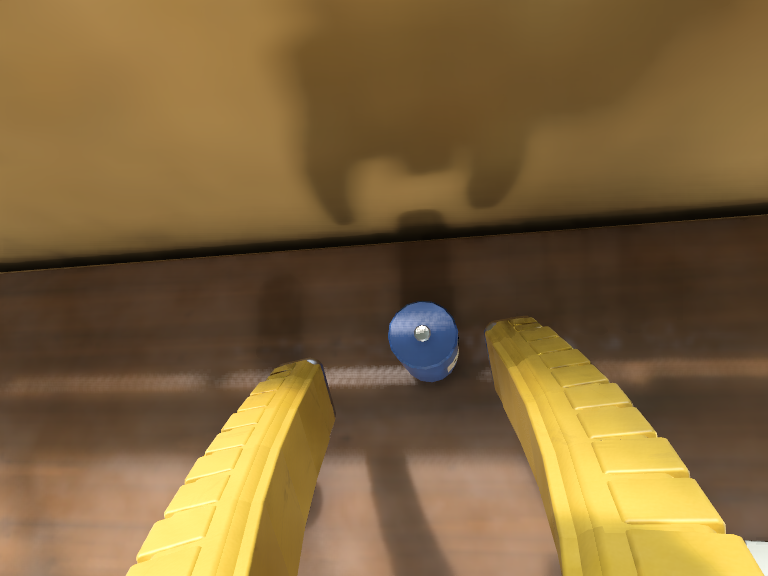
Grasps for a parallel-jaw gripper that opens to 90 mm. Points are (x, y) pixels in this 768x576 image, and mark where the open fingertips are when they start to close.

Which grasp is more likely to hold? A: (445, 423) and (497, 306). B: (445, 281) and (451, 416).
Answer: B

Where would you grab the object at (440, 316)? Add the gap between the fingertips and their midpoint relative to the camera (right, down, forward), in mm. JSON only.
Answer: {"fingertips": [[377, 362], [476, 329]], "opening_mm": 55, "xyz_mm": [23, 31, 219]}

